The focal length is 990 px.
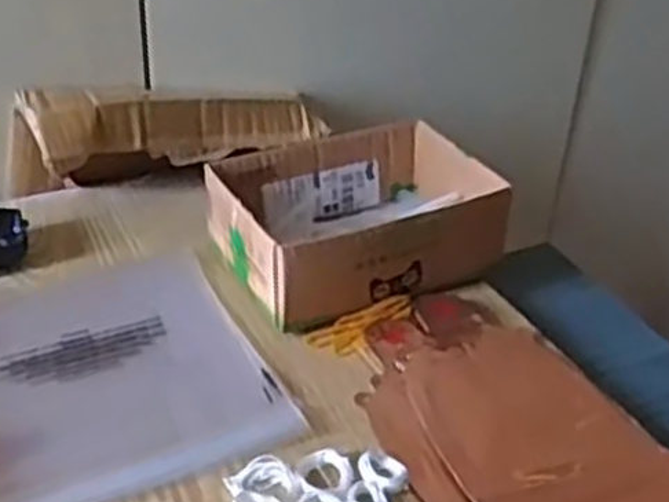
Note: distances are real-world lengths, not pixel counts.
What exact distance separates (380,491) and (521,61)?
59.2cm

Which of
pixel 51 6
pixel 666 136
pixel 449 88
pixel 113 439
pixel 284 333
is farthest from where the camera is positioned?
pixel 666 136

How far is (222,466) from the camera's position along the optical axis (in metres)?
0.564

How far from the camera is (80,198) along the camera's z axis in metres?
0.787

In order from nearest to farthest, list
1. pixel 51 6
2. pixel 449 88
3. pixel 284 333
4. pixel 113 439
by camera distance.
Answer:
pixel 113 439
pixel 284 333
pixel 51 6
pixel 449 88

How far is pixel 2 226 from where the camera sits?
0.724 meters

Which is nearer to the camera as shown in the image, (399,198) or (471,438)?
(471,438)

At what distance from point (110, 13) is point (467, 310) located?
36.5 cm

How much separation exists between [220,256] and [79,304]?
0.107 meters

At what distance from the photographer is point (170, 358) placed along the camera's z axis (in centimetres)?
63.8

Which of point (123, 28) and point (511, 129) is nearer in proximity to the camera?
point (123, 28)

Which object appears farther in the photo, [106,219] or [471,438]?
[106,219]

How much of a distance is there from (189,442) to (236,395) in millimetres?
46

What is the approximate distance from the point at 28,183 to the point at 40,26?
12.7 cm

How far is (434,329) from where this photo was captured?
2.168 feet

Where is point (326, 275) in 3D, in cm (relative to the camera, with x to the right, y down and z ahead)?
(-0.5, 1.6, 64.1)

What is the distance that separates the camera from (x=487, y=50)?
1013 millimetres

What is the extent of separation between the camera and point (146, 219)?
764 millimetres

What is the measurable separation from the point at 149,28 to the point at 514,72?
40.0 cm

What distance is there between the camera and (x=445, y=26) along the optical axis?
0.999 m

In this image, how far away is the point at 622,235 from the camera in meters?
1.426

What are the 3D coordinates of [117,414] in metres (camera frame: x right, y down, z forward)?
(-0.132, 0.100, 0.596)

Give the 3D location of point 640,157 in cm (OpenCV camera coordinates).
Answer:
(40.9, -12.5, 134.5)
